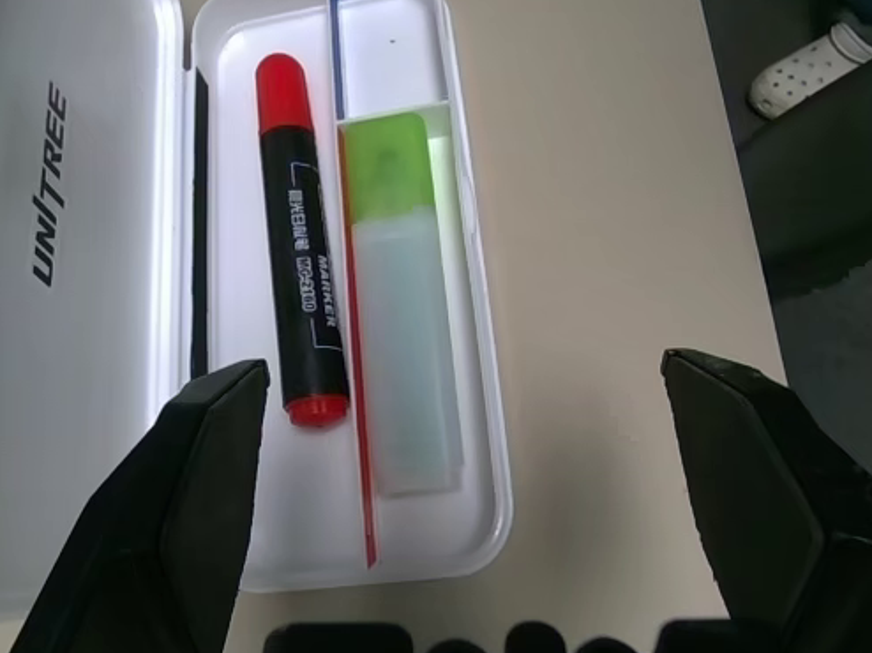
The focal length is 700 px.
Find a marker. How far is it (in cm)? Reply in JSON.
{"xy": [313, 367], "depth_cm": 19.0}
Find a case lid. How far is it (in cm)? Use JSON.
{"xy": [27, 346], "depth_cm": 14.8}
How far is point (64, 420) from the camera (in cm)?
15.6
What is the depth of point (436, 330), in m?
0.196
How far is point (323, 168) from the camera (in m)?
0.220
